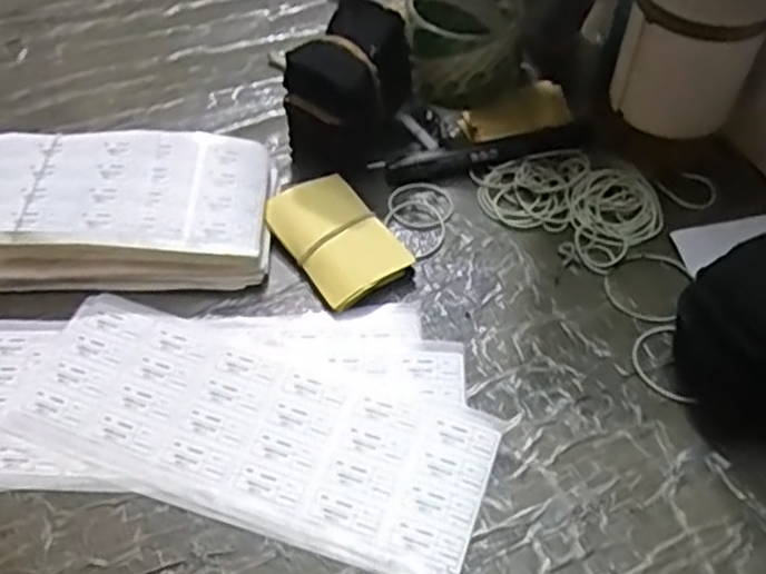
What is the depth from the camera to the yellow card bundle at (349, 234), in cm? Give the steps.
Edge pixels: (297, 184), (377, 288)
True size parallel to the image plane ≈ 8.4 cm
Apparent size = √((377 - 297)² + (288 - 184)²) = 131 px
Focal length ≈ 780 px
Depth = focal length × true size / apparent size = 780 × 8.4 / 131 = 50.0 cm
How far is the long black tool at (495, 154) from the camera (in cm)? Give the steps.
Edge pixels: (385, 175), (586, 129)
True size parallel to the image plane ≈ 14.5 cm
Apparent size = √((586 - 385)² + (175 - 129)²) = 206 px
Depth = focal length × true size / apparent size = 780 × 14.5 / 206 = 54.9 cm
